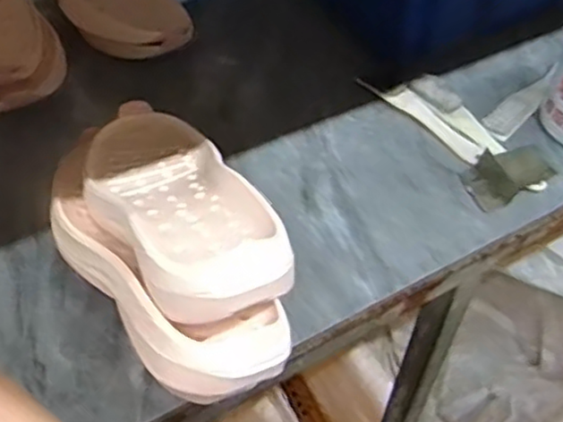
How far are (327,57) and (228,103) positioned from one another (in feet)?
0.403

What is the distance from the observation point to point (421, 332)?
0.657 metres

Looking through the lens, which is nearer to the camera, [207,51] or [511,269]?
[207,51]

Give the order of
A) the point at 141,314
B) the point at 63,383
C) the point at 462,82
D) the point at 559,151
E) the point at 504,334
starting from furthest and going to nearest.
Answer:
the point at 504,334 > the point at 462,82 > the point at 559,151 > the point at 63,383 > the point at 141,314

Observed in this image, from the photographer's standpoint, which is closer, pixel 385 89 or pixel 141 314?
pixel 141 314

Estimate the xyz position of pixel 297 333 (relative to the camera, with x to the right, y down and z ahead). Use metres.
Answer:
(0.012, 0.089, 0.493)

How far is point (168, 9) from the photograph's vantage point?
0.666 meters

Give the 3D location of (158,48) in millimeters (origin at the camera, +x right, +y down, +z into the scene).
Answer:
(-120, -159, 664)

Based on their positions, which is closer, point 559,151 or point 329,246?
point 329,246

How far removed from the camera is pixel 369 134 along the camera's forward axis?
0.638 meters

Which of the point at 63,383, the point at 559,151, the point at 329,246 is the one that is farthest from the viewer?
the point at 559,151

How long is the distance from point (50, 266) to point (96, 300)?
53 mm

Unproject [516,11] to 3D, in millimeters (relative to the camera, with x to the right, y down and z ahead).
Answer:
(250, -212, 738)

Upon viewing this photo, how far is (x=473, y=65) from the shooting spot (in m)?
0.722

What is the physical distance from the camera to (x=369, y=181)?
600 millimetres

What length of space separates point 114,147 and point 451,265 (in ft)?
0.917

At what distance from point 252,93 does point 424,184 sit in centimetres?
19.7

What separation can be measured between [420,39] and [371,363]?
1.439 feet

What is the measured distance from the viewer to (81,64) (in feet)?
2.251

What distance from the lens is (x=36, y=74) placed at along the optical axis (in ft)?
1.996

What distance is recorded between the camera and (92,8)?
66.6cm

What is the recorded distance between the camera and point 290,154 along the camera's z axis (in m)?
0.611

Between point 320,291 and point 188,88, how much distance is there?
0.892ft
